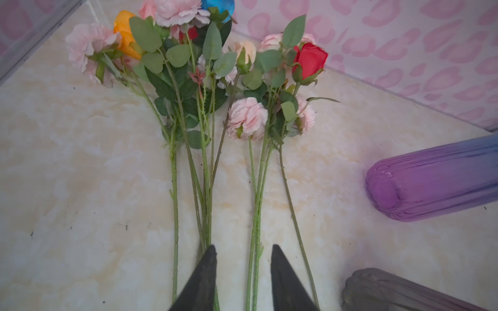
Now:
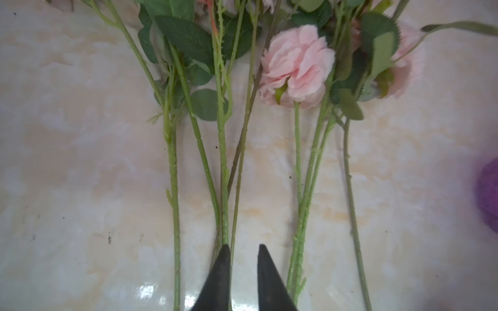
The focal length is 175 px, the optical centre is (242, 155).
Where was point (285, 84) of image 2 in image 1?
[241, 126]
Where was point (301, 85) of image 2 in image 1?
[249, 126]
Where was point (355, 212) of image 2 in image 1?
[293, 203]
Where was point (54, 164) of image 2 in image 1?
[91, 177]
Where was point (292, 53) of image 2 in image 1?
[243, 110]
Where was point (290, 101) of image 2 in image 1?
[246, 137]
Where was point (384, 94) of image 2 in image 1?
[301, 132]
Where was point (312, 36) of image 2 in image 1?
[253, 102]
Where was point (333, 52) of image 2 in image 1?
[266, 110]
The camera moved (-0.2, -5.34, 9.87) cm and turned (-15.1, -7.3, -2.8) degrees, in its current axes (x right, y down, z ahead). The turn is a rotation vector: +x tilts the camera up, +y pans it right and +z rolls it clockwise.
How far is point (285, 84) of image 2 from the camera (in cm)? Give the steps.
In image 1: (241, 126)
Lens distortion: small
Corrected for the turn = (241, 126) rotated by (15.1, 7.3, 2.8) degrees = (267, 75)
Shift in x = 267 − 285 = -18 px
Pixels from centre = 267 − 242 = 25 px
Depth = (focal length × move right − pixels from centre × move ahead) ÷ shift = (175 × (-0.2) − 25 × 9.87) ÷ (-18) = (-35 − 246.75) ÷ (-18) = -281.75 ÷ (-18) = 15.7 cm
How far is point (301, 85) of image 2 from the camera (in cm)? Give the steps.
In image 1: (249, 126)
Lens distortion: small
Corrected for the turn = (249, 126) rotated by (15.1, 7.3, 2.8) degrees = (276, 75)
Shift in x = 276 − 301 = -25 px
Pixels from centre = 276 − 242 = 34 px
Depth = (focal length × move right − pixels from centre × move ahead) ÷ shift = (175 × (-0.2) − 34 × 9.87) ÷ (-25) = (-35 − 335.58) ÷ (-25) = -370.58 ÷ (-25) = 14.8 cm
